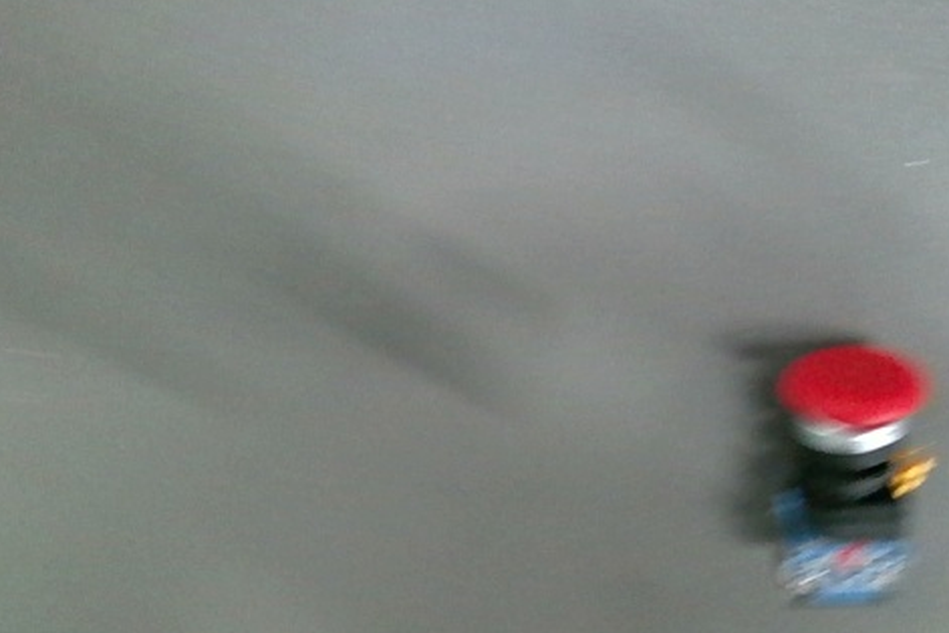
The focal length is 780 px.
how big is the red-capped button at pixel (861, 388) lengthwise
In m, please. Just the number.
0.041
